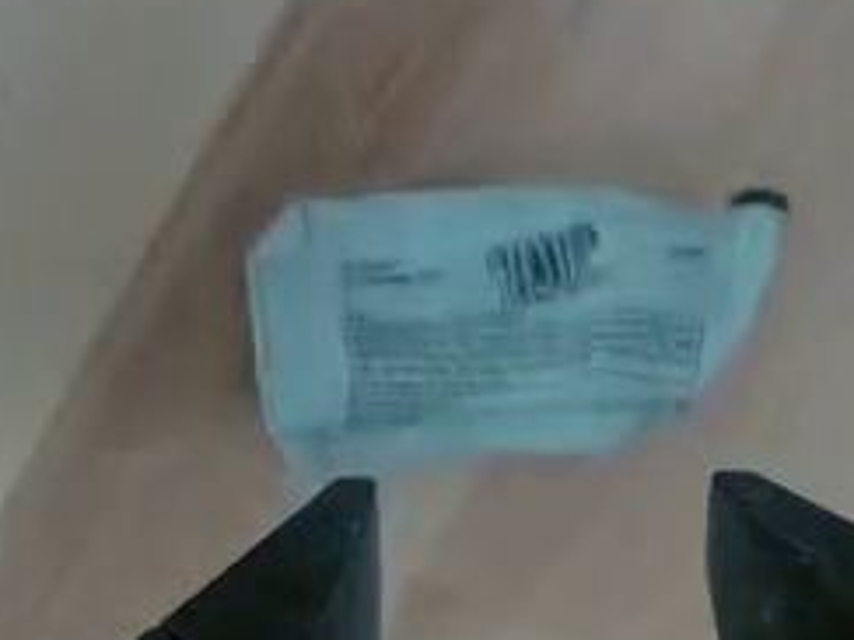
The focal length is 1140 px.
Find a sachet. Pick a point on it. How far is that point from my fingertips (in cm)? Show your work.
Where the fingertips would meet: at (537, 510), depth ≈ 11.0 cm
Sachet: at (509, 326), depth ≈ 13.1 cm
Ahead = object depth - fingertip depth = 13.1 - 11.0 = 2.1 cm
Right of the fingertips ≈ -0.1 cm
Down from the fingertips ≈ -1.7 cm
Total distance = sqrt(ahead^2 + right^2 + down^2) = sqrt(2.1^2 + (-0.1)^2 + (-1.7)^2) = 2.7 cm
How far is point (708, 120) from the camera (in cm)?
13.3
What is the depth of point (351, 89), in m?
0.120
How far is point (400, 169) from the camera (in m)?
0.124
